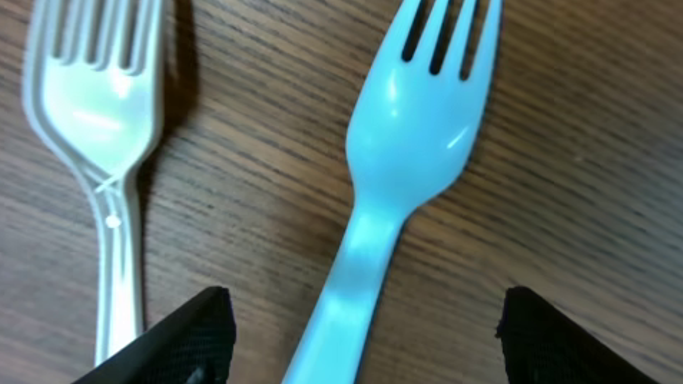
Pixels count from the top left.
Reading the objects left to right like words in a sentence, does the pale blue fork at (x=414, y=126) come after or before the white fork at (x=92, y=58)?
after
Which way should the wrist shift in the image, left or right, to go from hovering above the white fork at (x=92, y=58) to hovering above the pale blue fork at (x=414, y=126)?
right
